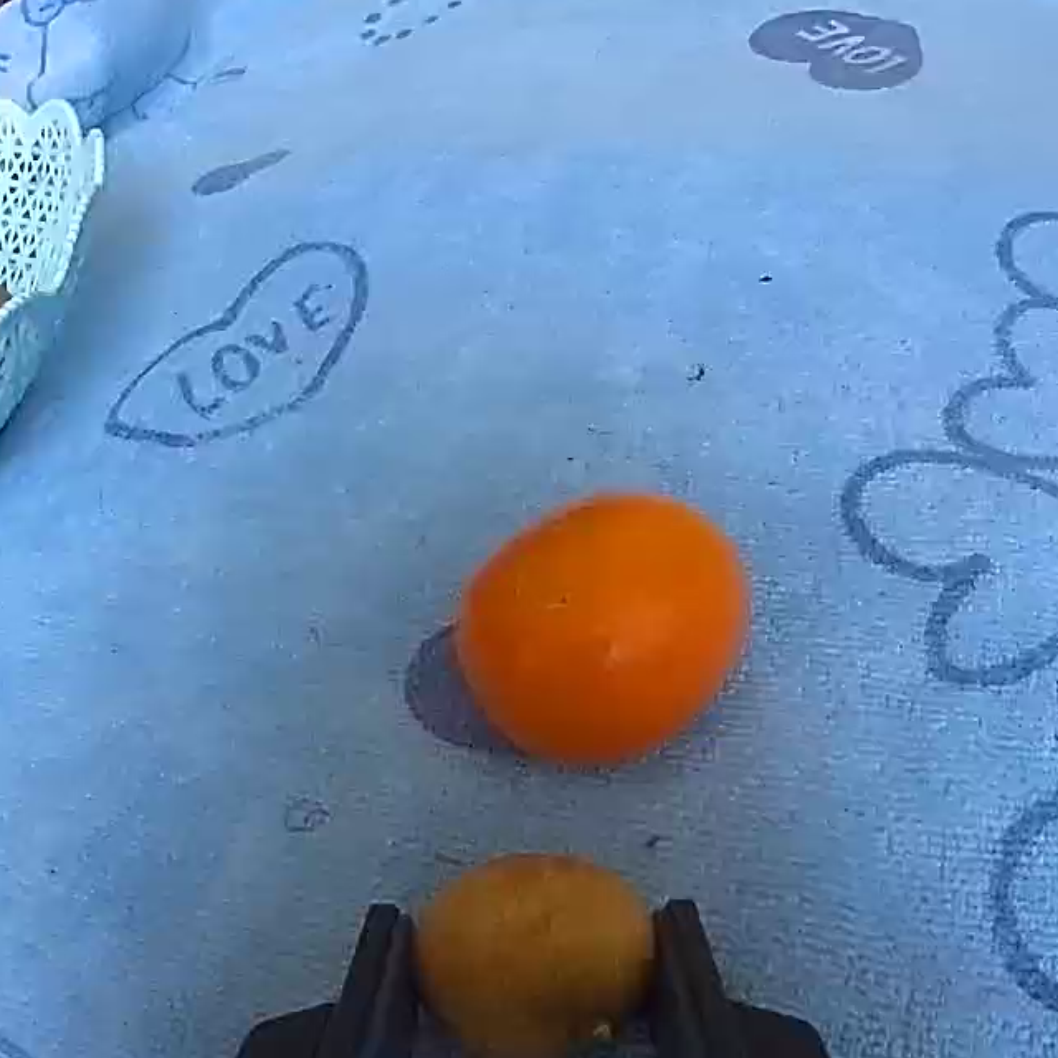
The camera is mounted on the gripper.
<question>Would the robot find the orange at (600, 632) too wide for its fingers, which open to 0.02 m? (Y/N)</question>
<answer>Y</answer>
<question>Which way does the orange at (600, 632) have to go in the picture to reach the brownish-yellow oval fruit at (536, 953)? Up or down?</question>
<answer>down</answer>
